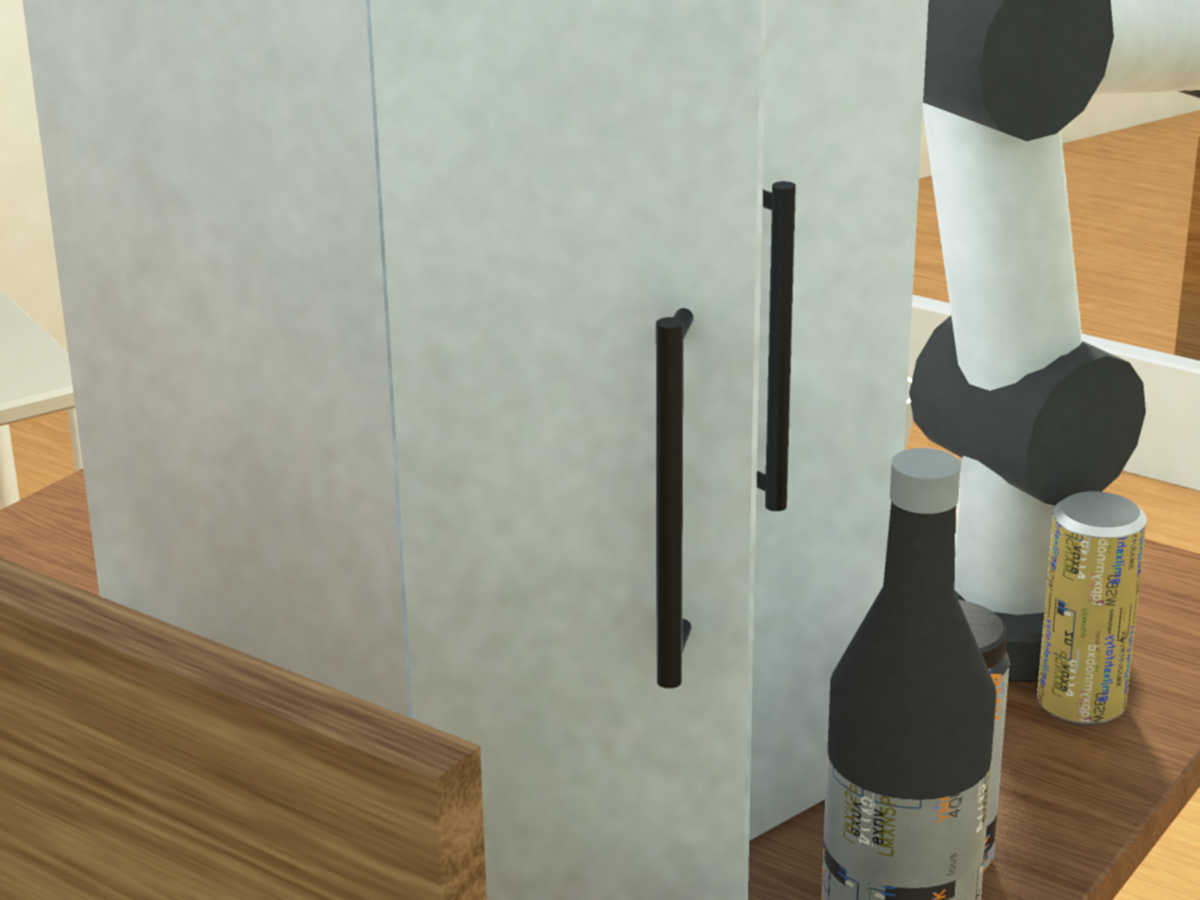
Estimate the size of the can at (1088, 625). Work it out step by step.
Actual size: about 14.0 cm
Opposite edges: (1079, 724), (1102, 492)
Size in the image = sqrt((1102 - 1079)^2 + (724 - 492)^2) = 233 px
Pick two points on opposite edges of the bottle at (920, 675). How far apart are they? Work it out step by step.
Actual size: about 7.1 cm
Opposite edges: (833, 672), (991, 678)
Size in the image = sqrt((991 - 833)^2 + (678 - 672)^2) = 158 px
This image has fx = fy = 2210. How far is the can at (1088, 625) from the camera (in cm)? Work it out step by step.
Depth = focal length * actual size / size in the image = 2210 * 14.0 / 233 = 132.8 cm
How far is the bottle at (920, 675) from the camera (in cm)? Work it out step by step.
Depth = focal length * actual size / size in the image = 2210 * 7.1 / 158 = 99.3 cm
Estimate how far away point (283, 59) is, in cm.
94.3
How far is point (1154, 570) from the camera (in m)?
1.49
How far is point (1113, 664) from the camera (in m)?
1.30
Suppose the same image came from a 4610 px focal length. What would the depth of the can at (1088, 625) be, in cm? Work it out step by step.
Depth = focal length * actual size / size in the image = 4610 * 14.0 / 233 = 277.0 cm
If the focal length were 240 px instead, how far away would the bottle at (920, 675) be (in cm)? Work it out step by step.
Depth = focal length * actual size / size in the image = 240 * 7.1 / 158 = 10.8 cm
